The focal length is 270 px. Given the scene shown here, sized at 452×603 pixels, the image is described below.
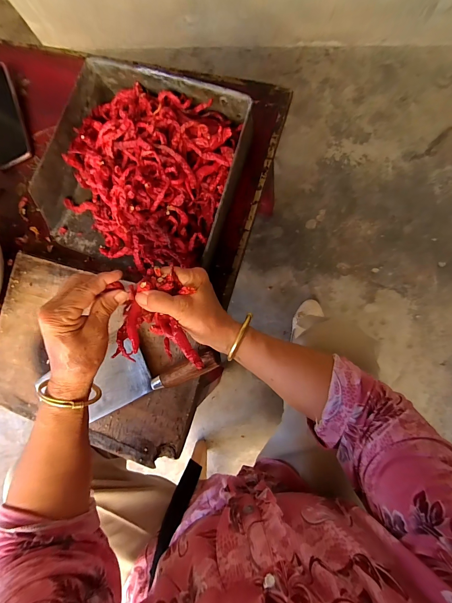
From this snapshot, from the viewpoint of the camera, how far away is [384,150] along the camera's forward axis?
0.793 metres

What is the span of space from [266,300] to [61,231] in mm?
535

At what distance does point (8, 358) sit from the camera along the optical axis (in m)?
0.439

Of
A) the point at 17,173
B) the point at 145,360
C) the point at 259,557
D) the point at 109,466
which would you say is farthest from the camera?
the point at 17,173

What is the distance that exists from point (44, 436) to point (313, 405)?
0.283 meters

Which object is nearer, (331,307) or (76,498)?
(76,498)

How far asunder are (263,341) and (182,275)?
0.388ft

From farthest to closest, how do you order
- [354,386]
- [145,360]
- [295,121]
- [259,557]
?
[295,121] > [145,360] > [354,386] > [259,557]

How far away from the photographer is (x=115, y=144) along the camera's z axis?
0.392 meters

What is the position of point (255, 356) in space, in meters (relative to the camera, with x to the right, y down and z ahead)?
(0.035, 0.064, 0.312)

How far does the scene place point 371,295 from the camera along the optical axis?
2.444ft

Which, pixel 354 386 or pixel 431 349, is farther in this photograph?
pixel 431 349

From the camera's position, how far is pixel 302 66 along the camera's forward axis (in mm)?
842

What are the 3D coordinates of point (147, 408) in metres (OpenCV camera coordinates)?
(-0.112, 0.155, 0.391)

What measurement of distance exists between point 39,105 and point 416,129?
91.7 cm

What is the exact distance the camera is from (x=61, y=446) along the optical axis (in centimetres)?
28.4

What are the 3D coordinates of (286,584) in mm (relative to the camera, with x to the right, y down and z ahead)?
(49, 224, 205)

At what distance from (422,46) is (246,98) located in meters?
0.792

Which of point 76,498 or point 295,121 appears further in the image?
point 295,121

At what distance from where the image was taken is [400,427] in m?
0.254

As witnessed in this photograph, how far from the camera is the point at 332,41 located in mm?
800

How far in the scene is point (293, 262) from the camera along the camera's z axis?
0.806 m

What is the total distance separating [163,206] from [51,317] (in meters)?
0.222
